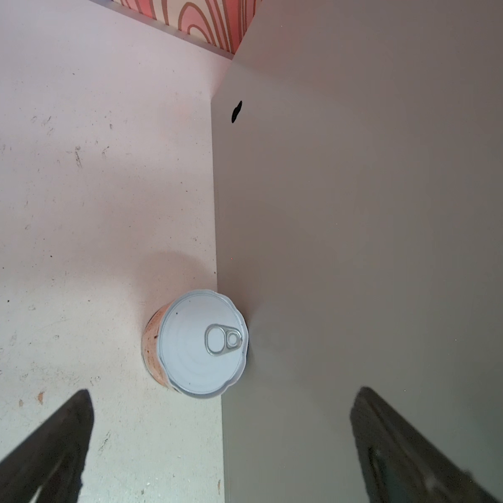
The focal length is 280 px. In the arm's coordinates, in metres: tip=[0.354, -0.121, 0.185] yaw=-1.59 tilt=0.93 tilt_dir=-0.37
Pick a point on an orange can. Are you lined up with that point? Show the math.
Orange can: at (199, 343)
Where the gripper would land if lowered vertically: (131, 386)
Offset right in the picture ~ 0.036 m
Offset up in the picture ~ 0.029 m
Picture right, in the arm's axes = (cos(yaw), sin(yaw)) = (cos(-1.59), sin(-1.59)) = (-0.019, -1.000)
Picture up, in the arm's axes = (-sin(yaw), cos(yaw)) = (1.000, -0.019)
Move = offset right * picture right + offset up * picture up = 0.036 * (-0.019, -1.000) + 0.029 * (1.000, -0.019) = (0.028, -0.037) m
Goal = tip + move = (0.354, -0.121) + (0.028, -0.037) = (0.382, -0.158) m
Distance to move = sqrt(0.028**2 + (-0.037)**2) = 0.046 m
Lined up (within 0.02 m)? 0.046 >= 0.02, so no
